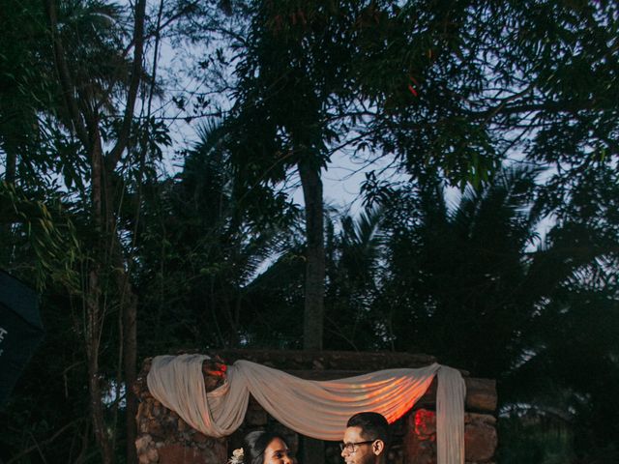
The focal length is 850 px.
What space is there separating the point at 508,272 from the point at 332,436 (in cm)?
499

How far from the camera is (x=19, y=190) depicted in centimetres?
752

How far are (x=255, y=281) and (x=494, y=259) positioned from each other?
334cm

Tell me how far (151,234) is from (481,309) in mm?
5145

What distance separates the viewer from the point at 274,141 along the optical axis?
966 centimetres

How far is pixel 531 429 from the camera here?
1372 cm

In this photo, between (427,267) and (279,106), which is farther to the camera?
(427,267)

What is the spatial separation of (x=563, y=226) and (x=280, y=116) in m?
3.88

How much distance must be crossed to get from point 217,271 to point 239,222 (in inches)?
74.6

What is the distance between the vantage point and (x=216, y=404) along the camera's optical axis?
7.17 meters

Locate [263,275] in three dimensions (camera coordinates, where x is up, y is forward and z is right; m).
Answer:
(-0.62, 12.05, -0.65)

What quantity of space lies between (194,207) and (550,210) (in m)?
4.53

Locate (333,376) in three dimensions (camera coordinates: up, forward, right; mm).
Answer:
(-1318, 7758, 216)

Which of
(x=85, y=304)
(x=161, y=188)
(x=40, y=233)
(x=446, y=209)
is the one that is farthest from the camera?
(x=446, y=209)

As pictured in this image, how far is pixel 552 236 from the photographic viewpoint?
433 inches

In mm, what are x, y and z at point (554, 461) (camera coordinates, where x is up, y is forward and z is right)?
(-3980, 14742, 4248)

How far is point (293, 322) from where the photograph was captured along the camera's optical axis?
12.0 m

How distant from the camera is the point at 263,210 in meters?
9.70

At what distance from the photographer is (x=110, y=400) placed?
10.9 metres

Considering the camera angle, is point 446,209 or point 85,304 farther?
point 446,209

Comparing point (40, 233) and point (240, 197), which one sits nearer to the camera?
point (40, 233)

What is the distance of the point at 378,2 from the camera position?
344 inches

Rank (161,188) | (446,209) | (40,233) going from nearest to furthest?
(40,233) → (161,188) → (446,209)
